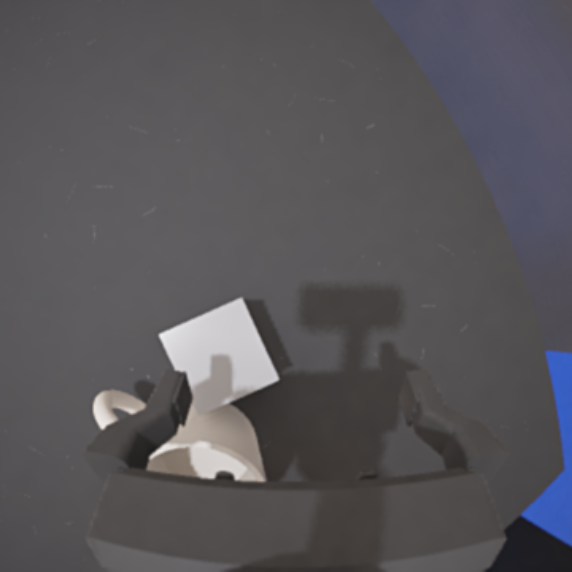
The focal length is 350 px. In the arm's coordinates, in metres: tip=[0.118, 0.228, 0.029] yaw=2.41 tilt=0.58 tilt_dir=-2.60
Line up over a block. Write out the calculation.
Block: pixel (220, 356)
Spot straight below the gripper: (266, 351)
Offset right in the image ≈ -0.029 m
Offset up in the image ≈ 0.004 m
Image right, in the arm's axes = (cos(yaw), sin(yaw)) = (cos(2.41), sin(2.41)) = (-0.744, 0.668)
Image up, in the arm's axes = (-sin(yaw), cos(yaw)) = (-0.668, -0.744)
Move = offset right × image right + offset up × image up = -0.029 × (-0.744, 0.668) + 0.004 × (-0.668, -0.744) = (0.019, -0.022) m
New position = tip + move = (0.118, 0.228) + (0.019, -0.022) = (0.137, 0.206) m
Length of the move = √(0.019² + (-0.022)²) = 0.029 m
Lined up before moving (within 0.02 m)? 0.029 ≥ 0.02, so no
